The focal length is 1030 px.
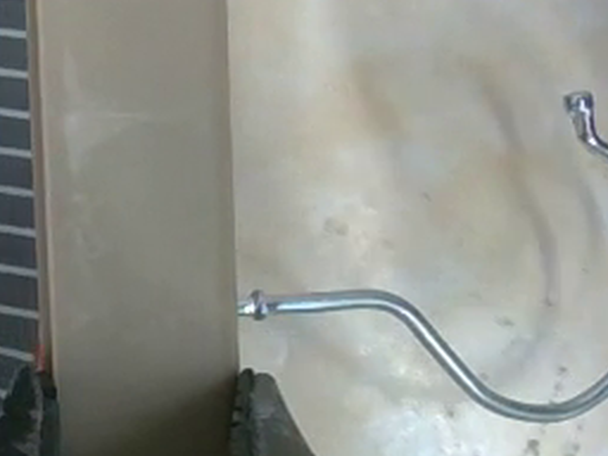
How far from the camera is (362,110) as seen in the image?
7.76 inches

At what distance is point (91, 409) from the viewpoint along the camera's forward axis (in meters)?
0.131

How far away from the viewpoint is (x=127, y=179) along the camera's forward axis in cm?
13.5

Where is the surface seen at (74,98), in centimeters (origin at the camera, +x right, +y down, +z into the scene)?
(-3.1, -1.7, 13.4)

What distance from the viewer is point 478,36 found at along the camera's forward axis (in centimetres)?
20.4

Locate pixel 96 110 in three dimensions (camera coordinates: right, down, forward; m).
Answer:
(-0.028, -0.016, 0.135)

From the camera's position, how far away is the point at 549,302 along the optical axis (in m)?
0.203

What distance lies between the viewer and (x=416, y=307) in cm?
19.6

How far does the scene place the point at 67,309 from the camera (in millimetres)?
132

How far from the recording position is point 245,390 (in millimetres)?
134

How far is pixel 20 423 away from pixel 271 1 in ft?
0.348

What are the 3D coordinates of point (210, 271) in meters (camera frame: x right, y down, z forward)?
(-0.013, 0.006, 0.137)

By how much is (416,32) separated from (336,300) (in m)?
0.054

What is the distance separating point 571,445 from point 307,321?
0.056 metres

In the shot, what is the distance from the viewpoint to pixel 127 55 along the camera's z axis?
13.6 cm

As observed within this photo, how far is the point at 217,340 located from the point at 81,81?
0.127ft
